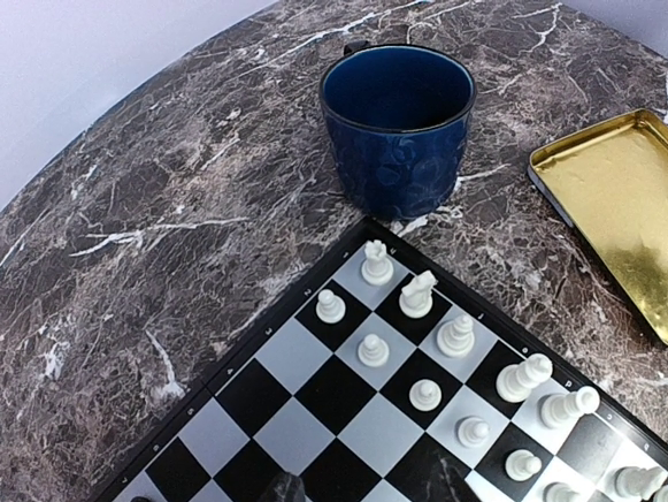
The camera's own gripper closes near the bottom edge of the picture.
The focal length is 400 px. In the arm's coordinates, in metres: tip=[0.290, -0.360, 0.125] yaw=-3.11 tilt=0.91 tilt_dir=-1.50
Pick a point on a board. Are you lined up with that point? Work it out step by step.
Board: at (292, 403)
Spot straight below the gripper: (377, 479)
Error right in the image ≈ -0.044 m
Error up in the image ≈ 0.039 m
Image right, in the arm's axes = (cos(yaw), sin(yaw)) = (cos(-3.11), sin(-3.11)) = (-1.000, -0.032)
Image up, in the arm's axes = (-sin(yaw), cos(yaw)) = (0.032, -1.000)
Move = error right × image right + error up × image up = -0.044 × (-1.000, -0.032) + 0.039 × (0.032, -1.000) = (0.045, -0.038) m
New position = tip + move = (0.290, -0.360) + (0.045, -0.038) = (0.335, -0.398) m
Length of the move = √(0.045² + (-0.038)²) = 0.059 m
Lined up (within 0.02 m)? 0.059 ≥ 0.02, so no
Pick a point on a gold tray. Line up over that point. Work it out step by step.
Gold tray: at (622, 179)
Spot straight below the gripper: (377, 479)
Error right in the image ≈ 0.205 m
Error up in the image ≈ 0.197 m
Image right, in the arm's axes = (cos(yaw), sin(yaw)) = (cos(-3.11), sin(-3.11)) = (-1.000, -0.032)
Image up, in the arm's axes = (-sin(yaw), cos(yaw)) = (0.032, -1.000)
Move = error right × image right + error up × image up = 0.205 × (-1.000, -0.032) + 0.197 × (0.032, -1.000) = (-0.199, -0.204) m
New position = tip + move = (0.290, -0.360) + (-0.199, -0.204) = (0.091, -0.564) m
Length of the move = √((-0.199)² + (-0.204)²) = 0.285 m
Lined up already (within 0.02 m)? 0.285 ≥ 0.02, so no
